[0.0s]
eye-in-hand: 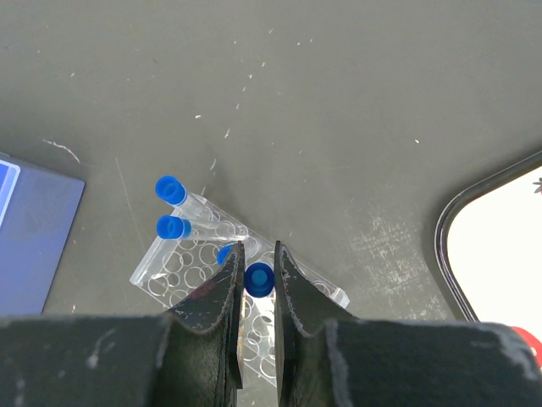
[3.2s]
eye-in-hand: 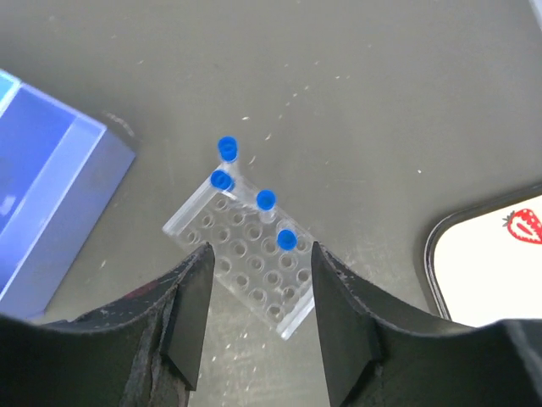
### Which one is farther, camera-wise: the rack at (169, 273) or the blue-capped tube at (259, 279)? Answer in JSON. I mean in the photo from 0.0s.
{"answer": "rack"}

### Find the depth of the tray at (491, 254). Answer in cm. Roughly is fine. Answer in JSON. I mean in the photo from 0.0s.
{"answer_cm": 23}

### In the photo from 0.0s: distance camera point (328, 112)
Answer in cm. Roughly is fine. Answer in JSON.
{"answer_cm": 26}

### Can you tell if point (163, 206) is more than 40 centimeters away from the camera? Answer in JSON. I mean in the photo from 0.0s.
{"answer": false}

